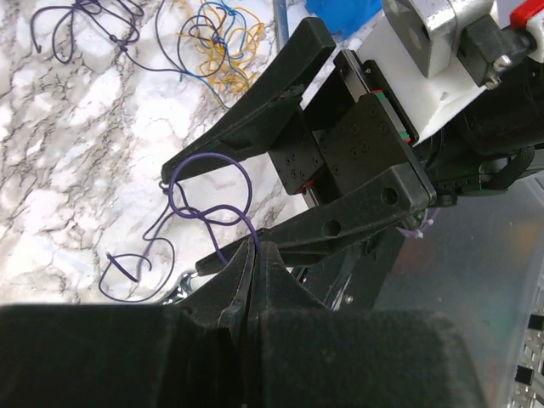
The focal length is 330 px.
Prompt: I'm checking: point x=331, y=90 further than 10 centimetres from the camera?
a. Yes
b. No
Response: a

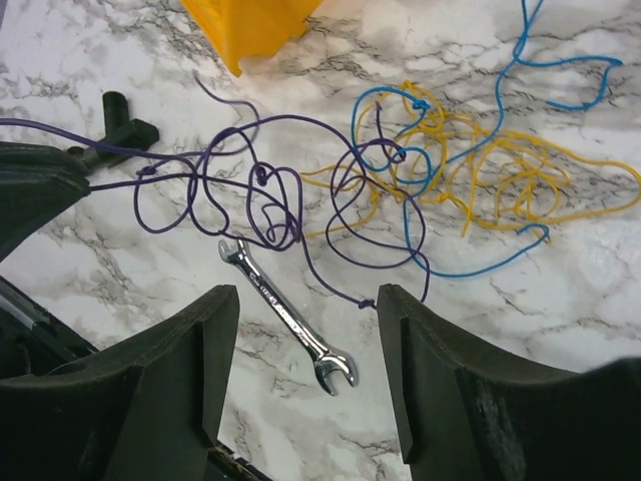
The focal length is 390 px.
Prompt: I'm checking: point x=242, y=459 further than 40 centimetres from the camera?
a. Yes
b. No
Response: b

